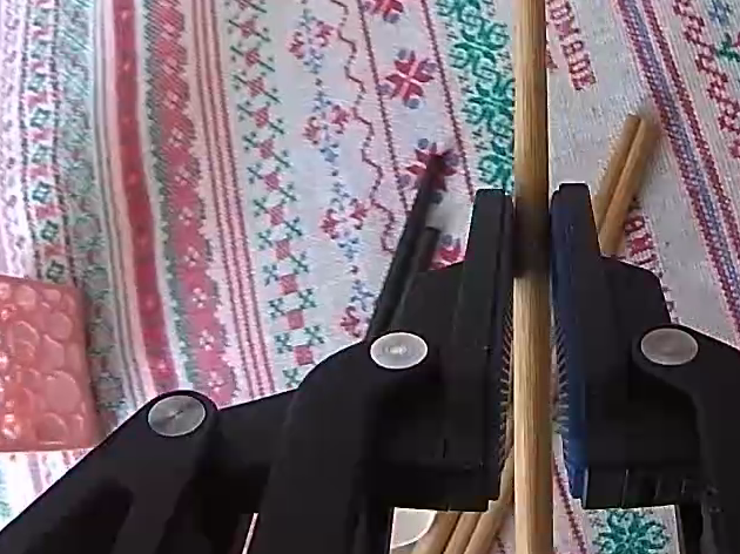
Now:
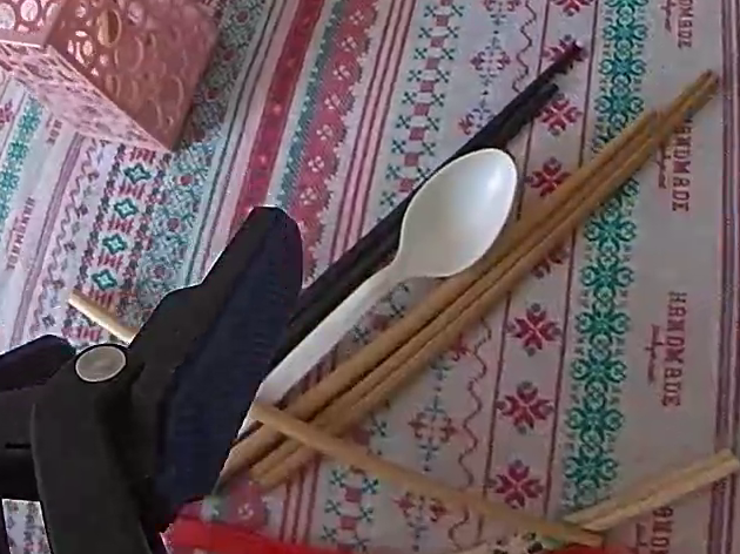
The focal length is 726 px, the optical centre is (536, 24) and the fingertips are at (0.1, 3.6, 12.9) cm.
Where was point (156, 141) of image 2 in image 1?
[78, 449]
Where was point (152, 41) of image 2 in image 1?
[0, 359]
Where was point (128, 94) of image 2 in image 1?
[11, 434]
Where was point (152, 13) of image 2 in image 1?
out of view
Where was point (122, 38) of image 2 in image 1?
out of view
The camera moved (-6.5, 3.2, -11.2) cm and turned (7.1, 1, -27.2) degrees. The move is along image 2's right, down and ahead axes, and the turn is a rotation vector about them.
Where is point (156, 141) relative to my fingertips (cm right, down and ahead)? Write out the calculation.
Same point in image 1: (78, 449)
Lens distortion: too large to triangulate
Depth by eye ≈ 28.9 cm
Right of the camera ≈ -16.9 cm
Down from the camera ≈ 5.2 cm
Offset = (right, down, depth) - fingertips = (-16.9, 5.2, 28.9) - (0.1, 3.6, 12.9) = (-17.0, 1.6, 16.0) cm
Would closing now pinch that exact spot? no
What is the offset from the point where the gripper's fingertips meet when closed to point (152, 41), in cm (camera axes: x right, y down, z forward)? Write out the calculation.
Same point in image 1: (0, 359)
Lens distortion: too large to triangulate
Depth by eye ≈ 28.4 cm
Right of the camera ≈ -16.7 cm
Down from the camera ≈ 0.7 cm
Offset = (right, down, depth) - fingertips = (-16.7, 0.7, 28.4) - (0.1, 3.6, 12.9) = (-16.8, -2.9, 15.5) cm
Would closing now pinch that exact spot? no
